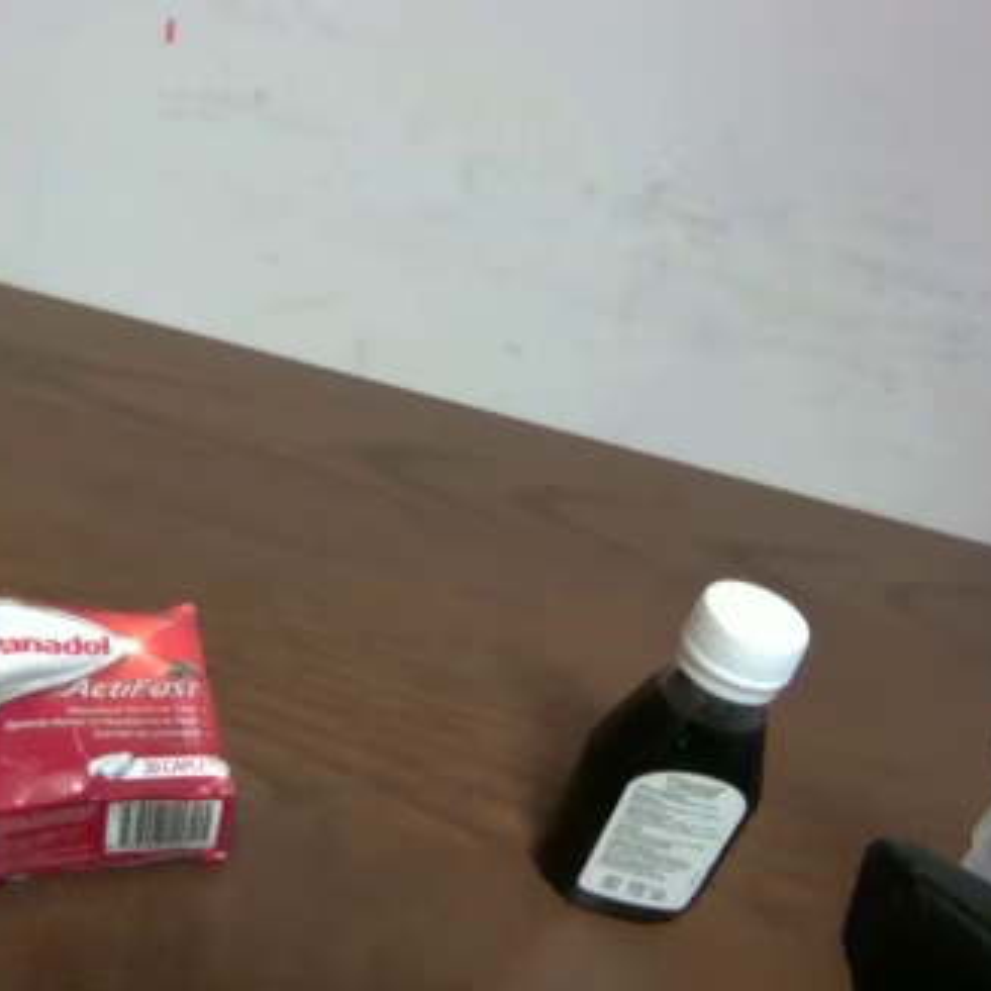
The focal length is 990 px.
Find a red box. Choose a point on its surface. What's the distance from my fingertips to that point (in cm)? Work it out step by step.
Where the fingertips would meet: at (350, 895), depth ≈ 9.5 cm
Red box: at (104, 789), depth ≈ 26.5 cm
Forward = object depth - fingertip depth = 26.5 - 9.5 = 17.0 cm
Right of the fingertips ≈ -6.8 cm
Down from the fingertips ≈ 3.2 cm
Straight-line distance = √(forward² + right² + down²) = √(17.0² + (-6.8)² + 3.2²) = 18.6 cm
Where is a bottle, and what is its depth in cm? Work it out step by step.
Position in the image: (665, 789)
Edge pixels: (610, 716), (759, 791)
Apparent size = √((759 - 610)² + (791 - 716)²) = 167 px
Actual size ≈ 4.5 cm
Depth = focal length · actual size / apparent size = 990 · 4.5 / 167 = 26.7 cm
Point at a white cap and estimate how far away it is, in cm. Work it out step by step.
Position in the image: (747, 634)
Edge pixels: (689, 616), (795, 669)
Apparent size = √((795 - 689)² + (669 - 616)²) = 119 px
Actual size ≈ 3.0 cm
Depth = focal length · actual size / apparent size = 990 · 3.0 / 119 = 25.0 cm
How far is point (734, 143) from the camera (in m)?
0.516
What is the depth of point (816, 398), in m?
0.579
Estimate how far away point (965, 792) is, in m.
0.399
